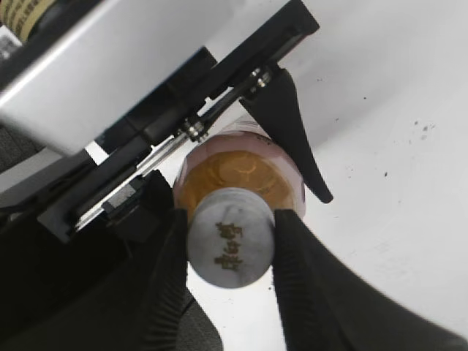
- How far is the ribbed grey cap at column 230, row 248 from my fingertips? In cm, please. Leave out the unit.
= 0.6
